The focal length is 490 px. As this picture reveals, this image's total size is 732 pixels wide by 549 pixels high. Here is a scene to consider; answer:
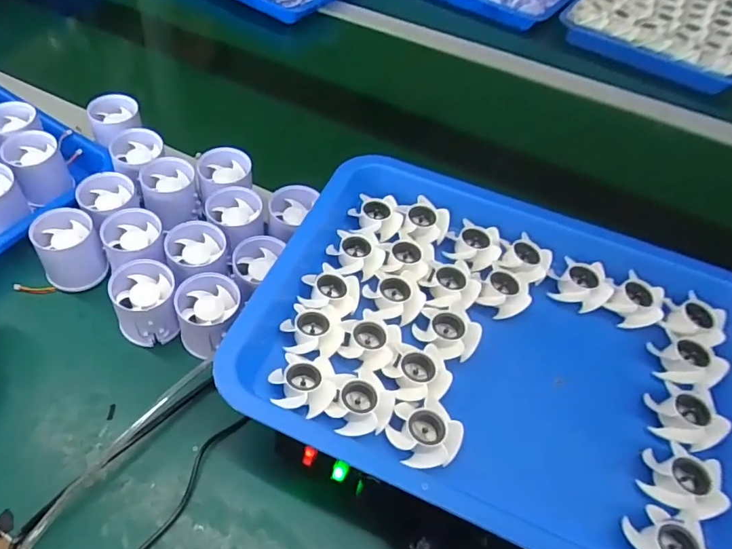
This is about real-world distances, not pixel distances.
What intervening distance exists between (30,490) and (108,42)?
4.501ft

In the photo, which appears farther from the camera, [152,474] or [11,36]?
[11,36]

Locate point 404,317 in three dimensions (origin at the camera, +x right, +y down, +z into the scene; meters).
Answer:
(0.025, 0.033, 0.370)

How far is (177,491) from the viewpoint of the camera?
0.323m

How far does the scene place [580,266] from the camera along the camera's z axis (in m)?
0.417

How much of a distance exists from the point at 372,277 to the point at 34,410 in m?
0.283

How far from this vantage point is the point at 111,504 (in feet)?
1.013

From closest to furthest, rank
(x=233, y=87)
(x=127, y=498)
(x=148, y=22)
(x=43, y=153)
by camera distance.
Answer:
1. (x=127, y=498)
2. (x=43, y=153)
3. (x=148, y=22)
4. (x=233, y=87)

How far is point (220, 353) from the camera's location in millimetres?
298

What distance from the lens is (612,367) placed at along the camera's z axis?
15.14 inches

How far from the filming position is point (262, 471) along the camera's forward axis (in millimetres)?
347

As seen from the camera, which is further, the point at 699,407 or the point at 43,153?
the point at 43,153

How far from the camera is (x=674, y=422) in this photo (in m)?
0.344

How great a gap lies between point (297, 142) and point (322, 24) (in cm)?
35.2

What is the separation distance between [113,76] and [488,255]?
1385 millimetres

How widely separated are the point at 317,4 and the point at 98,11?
0.821 meters

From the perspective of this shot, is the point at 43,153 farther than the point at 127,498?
Yes

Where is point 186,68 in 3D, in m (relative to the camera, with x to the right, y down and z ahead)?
(-0.395, -0.441, 1.077)

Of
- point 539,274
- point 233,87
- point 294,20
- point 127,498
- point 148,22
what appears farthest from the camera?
point 233,87

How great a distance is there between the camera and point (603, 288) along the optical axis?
406 millimetres

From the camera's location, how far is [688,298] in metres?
0.409

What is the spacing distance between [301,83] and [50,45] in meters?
0.733

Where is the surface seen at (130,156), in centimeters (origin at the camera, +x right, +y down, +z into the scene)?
(-24.1, -11.9, 48.5)
